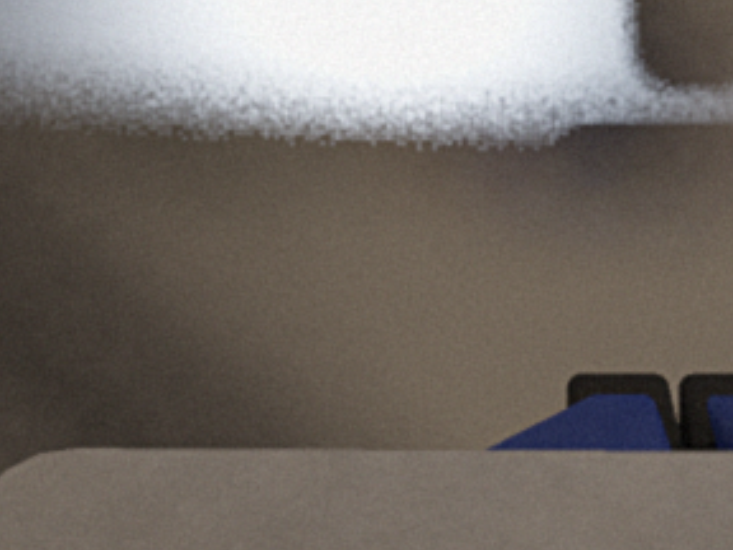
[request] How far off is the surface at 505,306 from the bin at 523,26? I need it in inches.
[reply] 1.9
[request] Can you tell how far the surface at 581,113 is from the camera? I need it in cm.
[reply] 17.1
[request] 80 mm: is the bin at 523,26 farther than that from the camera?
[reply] yes
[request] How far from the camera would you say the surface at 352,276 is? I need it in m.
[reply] 0.188
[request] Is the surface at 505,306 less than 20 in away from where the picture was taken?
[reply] yes
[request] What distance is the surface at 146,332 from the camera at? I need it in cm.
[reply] 19.8
